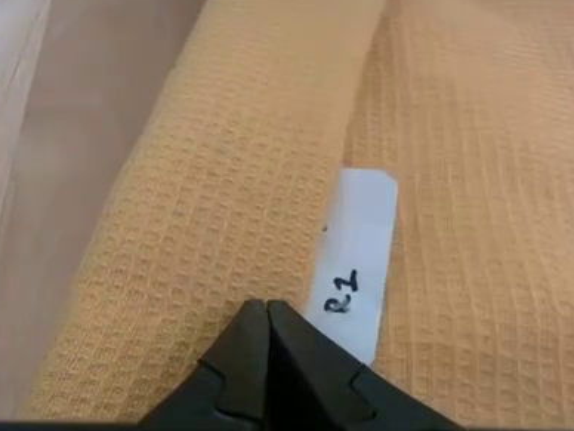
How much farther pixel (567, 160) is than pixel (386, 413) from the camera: 0.098 metres.
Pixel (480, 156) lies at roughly 0.154 metres from the camera.
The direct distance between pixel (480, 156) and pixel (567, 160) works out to 0.028 metres.
